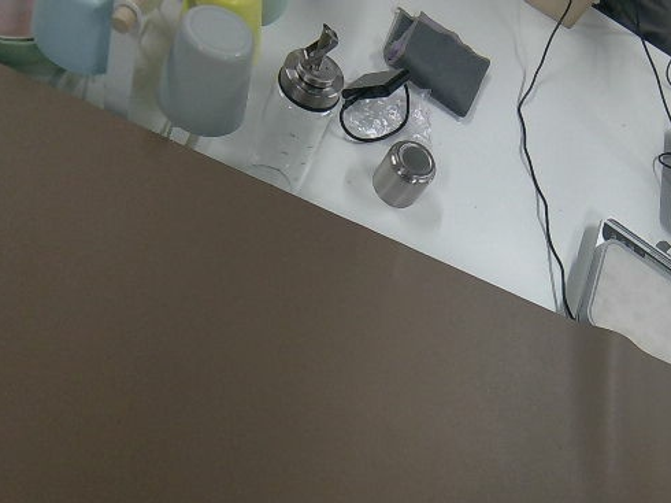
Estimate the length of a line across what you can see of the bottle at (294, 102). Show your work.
Actual size ≈ 5.1 cm
Edges: (271, 93), (331, 117)
Apparent size = √((331 − 271)² + (117 − 93)²) = 65 px
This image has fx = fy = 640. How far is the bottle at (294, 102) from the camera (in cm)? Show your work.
Distance = focal length × actual size / apparent size = 640 × 5.1 / 65 = 50.2 cm
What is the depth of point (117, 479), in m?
0.398
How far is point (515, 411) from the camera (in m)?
0.551
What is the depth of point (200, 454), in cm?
42.5
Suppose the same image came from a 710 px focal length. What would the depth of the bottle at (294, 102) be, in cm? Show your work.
Distance = focal length × actual size / apparent size = 710 × 5.1 / 65 = 55.7 cm
